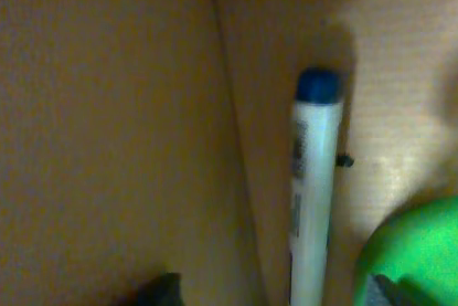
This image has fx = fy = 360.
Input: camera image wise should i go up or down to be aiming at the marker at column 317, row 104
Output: up
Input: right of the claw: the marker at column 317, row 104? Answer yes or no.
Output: yes
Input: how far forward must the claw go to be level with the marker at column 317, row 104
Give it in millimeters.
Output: 33
